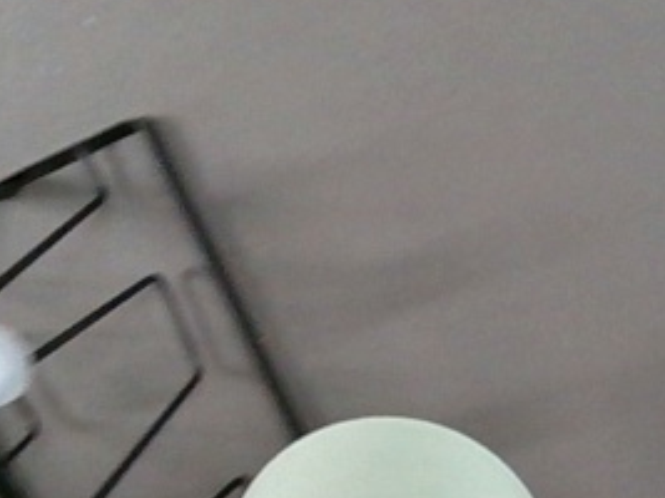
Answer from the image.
Input: distance camera the point at (202, 65)
Options: 1588 mm | 3300 mm | 764 mm | 368 mm
Output: 368 mm
Input: The point at (183, 347) is how far from the camera?
Options: 174 mm | 584 mm | 390 mm | 261 mm
Output: 390 mm
Input: i need the depth for the point at (93, 347)
Options: 397 mm | 265 mm
Output: 397 mm
Input: Please tell me the depth of the point at (603, 317) as seen from the camera.
Options: 360 mm | 614 mm | 211 mm
Output: 360 mm
Input: does the camera sit more than 200 mm from the point at (285, 85)
Options: No | Yes
Output: Yes
